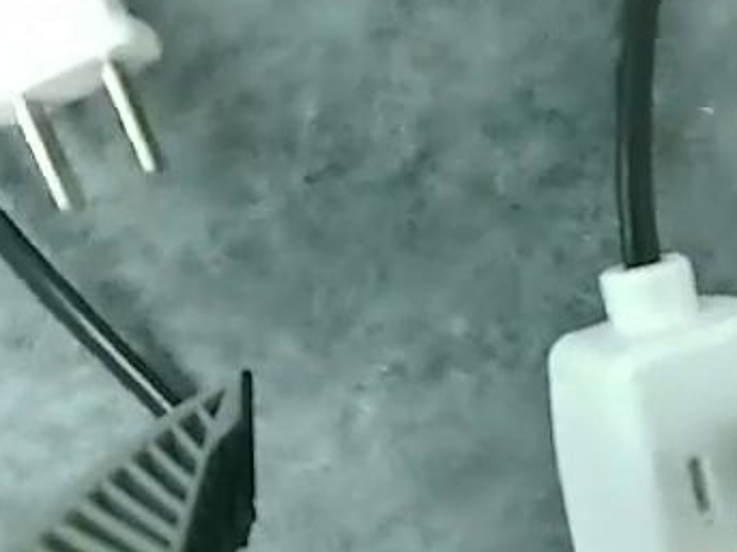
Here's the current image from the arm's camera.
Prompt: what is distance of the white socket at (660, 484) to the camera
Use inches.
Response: 4.2 in

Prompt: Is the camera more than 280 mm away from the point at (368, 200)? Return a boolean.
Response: False

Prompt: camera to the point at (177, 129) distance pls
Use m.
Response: 0.119 m

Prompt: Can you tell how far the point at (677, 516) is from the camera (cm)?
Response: 10.8 cm

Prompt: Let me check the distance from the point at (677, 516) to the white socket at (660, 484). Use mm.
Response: 4 mm

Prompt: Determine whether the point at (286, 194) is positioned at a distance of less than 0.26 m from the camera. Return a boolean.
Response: True

